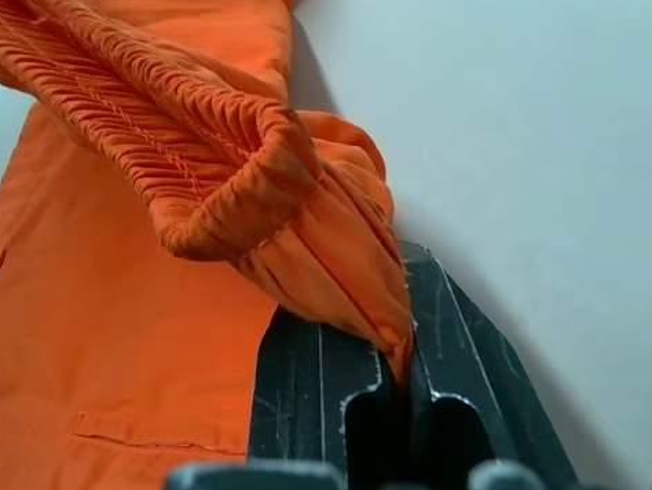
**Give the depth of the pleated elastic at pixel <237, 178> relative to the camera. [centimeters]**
6.2

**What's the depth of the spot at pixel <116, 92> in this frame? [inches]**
3.5

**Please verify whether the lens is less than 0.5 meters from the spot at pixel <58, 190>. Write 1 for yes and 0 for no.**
1

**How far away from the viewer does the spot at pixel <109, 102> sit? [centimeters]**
8.7

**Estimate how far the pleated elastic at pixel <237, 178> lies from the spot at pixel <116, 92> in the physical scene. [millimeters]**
41

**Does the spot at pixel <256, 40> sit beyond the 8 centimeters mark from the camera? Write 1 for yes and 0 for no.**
1

